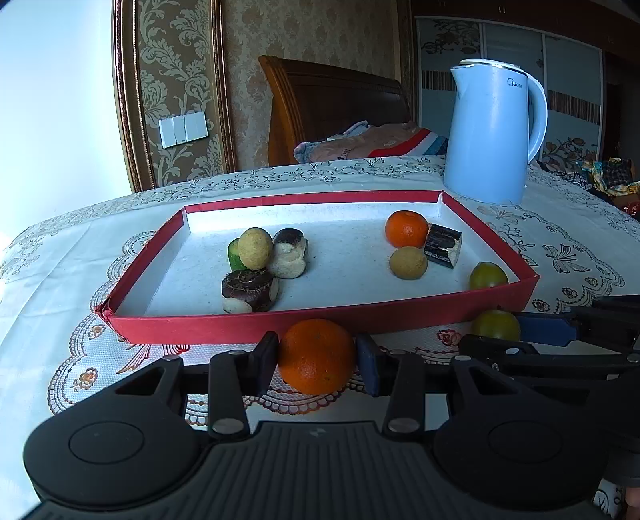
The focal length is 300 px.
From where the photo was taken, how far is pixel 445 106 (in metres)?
2.99

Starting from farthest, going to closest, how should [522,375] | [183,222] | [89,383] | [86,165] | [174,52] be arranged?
[174,52] > [86,165] > [183,222] > [89,383] > [522,375]

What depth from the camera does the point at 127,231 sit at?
365mm

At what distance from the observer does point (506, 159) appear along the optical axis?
0.38 meters

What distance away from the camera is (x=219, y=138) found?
935 millimetres

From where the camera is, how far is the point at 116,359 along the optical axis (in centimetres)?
17.5

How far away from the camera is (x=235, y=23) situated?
32.94 inches

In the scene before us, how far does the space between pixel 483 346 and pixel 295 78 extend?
4.270ft

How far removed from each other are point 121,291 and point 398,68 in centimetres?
290.7

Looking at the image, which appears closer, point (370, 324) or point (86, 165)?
point (370, 324)

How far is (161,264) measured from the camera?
26.3 cm

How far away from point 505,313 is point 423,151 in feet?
5.17

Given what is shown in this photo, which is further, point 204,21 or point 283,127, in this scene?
point 283,127

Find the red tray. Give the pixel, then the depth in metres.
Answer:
[248, 324], 0.175 metres

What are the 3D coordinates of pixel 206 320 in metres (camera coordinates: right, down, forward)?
(-0.066, 0.032, 0.170)

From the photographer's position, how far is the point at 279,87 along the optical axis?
1041 mm

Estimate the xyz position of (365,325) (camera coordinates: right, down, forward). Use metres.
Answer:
(0.030, 0.037, 0.184)

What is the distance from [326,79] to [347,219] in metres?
1.32
